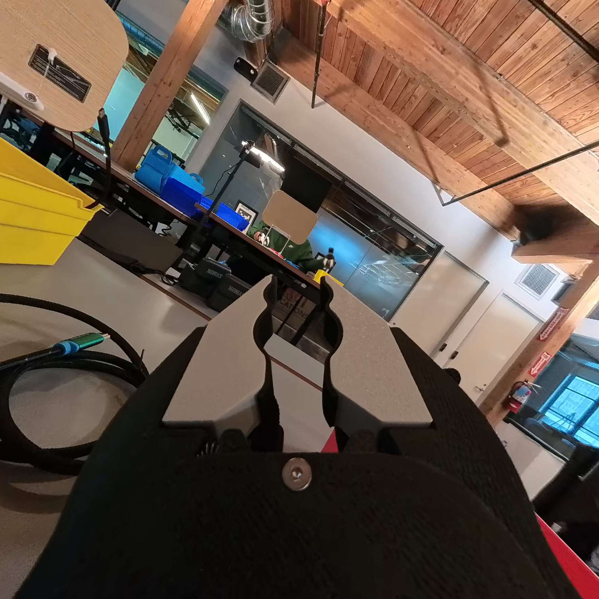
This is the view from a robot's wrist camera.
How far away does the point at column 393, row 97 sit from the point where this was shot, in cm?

332.4cm

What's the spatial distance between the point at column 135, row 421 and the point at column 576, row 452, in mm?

2018mm

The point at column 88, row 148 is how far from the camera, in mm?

1809mm

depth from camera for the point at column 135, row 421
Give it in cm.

6.4cm

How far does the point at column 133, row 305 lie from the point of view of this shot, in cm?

36.7cm

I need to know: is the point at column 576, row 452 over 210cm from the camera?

No

